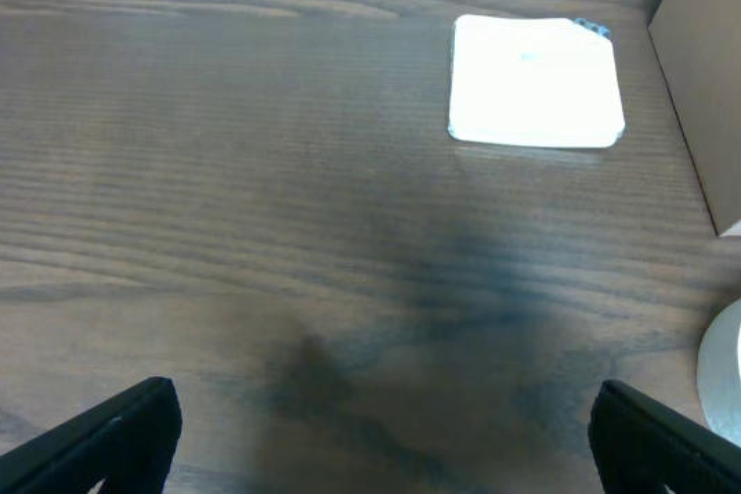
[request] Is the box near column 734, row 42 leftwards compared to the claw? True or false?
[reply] false
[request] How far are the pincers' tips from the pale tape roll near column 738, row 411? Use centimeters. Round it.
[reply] 13 cm
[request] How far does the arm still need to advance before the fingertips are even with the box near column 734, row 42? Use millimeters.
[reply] 130 mm
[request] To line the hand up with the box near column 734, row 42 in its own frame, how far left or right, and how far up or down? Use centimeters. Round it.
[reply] 15 cm right and 7 cm up
